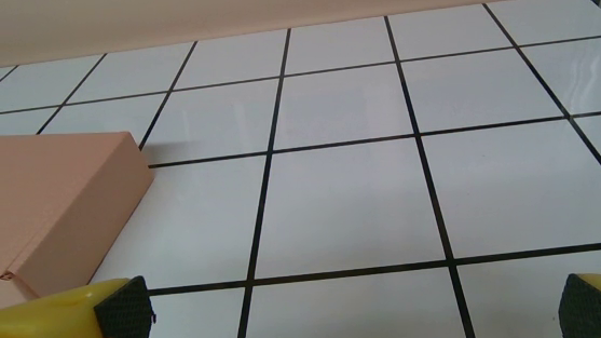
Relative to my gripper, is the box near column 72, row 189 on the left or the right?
left
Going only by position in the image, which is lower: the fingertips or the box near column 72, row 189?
the fingertips
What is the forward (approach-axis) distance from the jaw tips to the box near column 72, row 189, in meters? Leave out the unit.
0.120
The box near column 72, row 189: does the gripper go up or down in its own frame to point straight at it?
down
